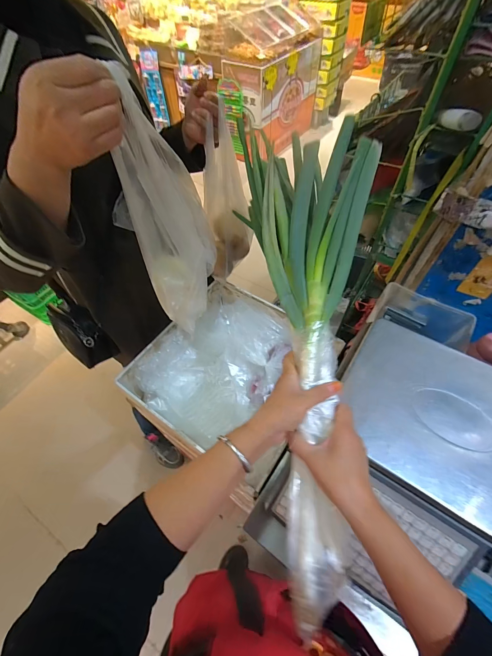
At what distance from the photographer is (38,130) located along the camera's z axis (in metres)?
0.300

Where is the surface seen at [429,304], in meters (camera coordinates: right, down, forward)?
(0.439, -0.056, 0.693)

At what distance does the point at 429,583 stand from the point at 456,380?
0.334 meters

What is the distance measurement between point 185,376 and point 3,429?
1.648 meters

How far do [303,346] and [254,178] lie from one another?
255 millimetres

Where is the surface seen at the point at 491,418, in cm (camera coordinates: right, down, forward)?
(38.5, 14.3, 45.5)

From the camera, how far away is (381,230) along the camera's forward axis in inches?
28.54

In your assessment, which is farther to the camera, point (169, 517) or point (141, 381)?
point (141, 381)

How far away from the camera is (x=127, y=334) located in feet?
2.488

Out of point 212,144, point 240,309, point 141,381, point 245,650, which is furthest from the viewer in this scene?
point 240,309

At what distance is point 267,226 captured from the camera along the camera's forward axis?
41.5 centimetres

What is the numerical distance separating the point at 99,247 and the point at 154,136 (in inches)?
11.88

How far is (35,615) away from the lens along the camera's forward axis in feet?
0.742

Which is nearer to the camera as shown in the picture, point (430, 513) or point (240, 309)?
point (430, 513)

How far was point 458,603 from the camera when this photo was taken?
25.1 cm

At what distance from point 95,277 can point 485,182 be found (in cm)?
73.3

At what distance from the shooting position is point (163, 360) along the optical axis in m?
0.727

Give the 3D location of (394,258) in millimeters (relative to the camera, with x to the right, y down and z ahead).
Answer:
(389, -181, 759)

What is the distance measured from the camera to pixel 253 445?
0.335 meters

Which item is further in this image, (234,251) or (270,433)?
(234,251)

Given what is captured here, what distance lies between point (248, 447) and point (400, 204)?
25.78 inches

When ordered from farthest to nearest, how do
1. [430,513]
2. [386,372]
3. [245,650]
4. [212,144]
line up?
[212,144], [386,372], [430,513], [245,650]

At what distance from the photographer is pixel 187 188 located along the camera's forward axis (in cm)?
43.4
